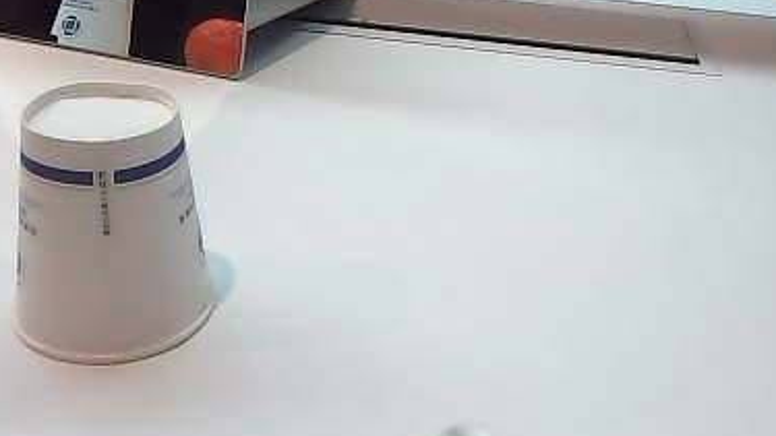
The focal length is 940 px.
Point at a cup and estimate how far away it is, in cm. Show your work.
Pixel: (114, 288)
Opposite edges: (115, 85), (115, 362)
Span in the image = 362 − 85 = 277 px
Actual span ≈ 10.3 cm
Depth = focal length × actual span ÷ span in the image = 940 × 10.3 ÷ 277 = 35.0 cm
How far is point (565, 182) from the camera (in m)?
0.51
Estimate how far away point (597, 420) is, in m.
0.35
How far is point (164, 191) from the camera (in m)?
0.34
